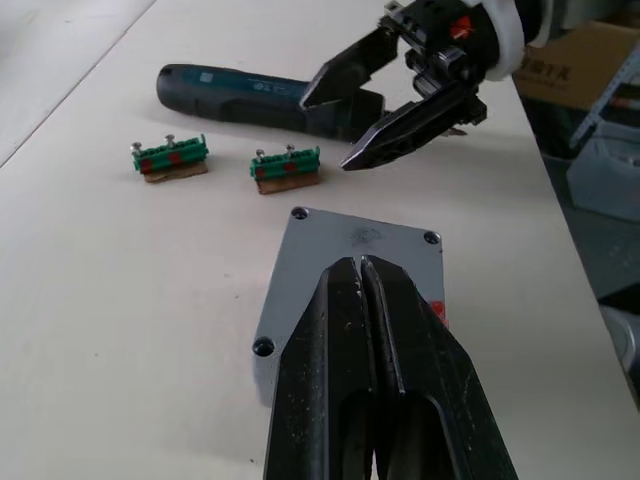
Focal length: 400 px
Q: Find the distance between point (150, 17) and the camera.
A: 41.3cm
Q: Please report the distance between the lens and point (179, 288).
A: 21.7cm
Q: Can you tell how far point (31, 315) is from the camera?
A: 19.9cm
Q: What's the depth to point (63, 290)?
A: 20.9cm
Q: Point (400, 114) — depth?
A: 21.8cm
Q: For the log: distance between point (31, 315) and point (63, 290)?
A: 1.8cm
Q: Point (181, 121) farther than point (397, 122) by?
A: 9.1cm
